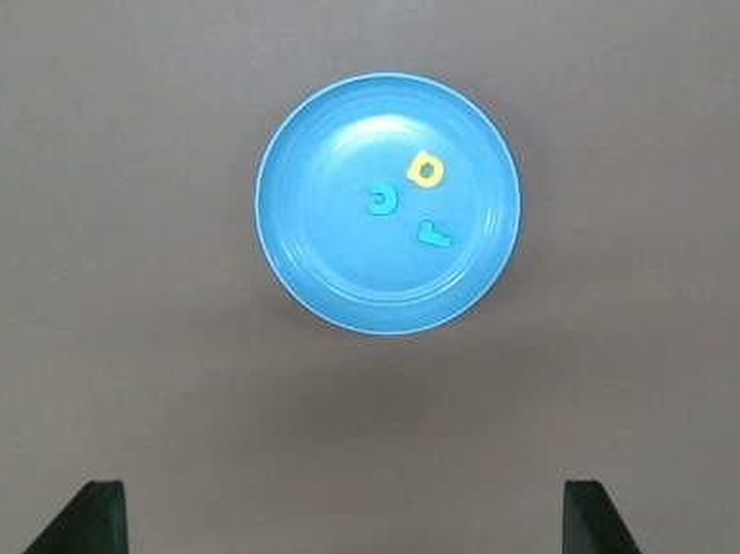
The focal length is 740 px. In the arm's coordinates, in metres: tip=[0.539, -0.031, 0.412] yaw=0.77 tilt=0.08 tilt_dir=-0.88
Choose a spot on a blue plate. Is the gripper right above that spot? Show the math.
Blue plate: pixel (385, 184)
Spot straight below the gripper: (384, 210)
Gap right in the image ≈ 0.001 m
Gap up in the image ≈ 0.020 m
Image right, in the arm's axes = (cos(yaw), sin(yaw)) = (cos(0.77), sin(0.77)) = (0.718, 0.696)
Image up, in the arm's axes = (-sin(yaw), cos(yaw)) = (-0.696, 0.718)
Move = gap right * image right + gap up * image up = 0.001 * (0.718, 0.696) + 0.020 * (-0.696, 0.718) = (-0.013, 0.015) m
Target = tip + move = (0.539, -0.031) + (-0.013, 0.015) = (0.526, -0.016) m
Distance to move = sqrt((-0.013)^2 + 0.015^2) = 0.01985 m
Lined up (within 0.02 m)? 0.01985 < 0.02, so yes
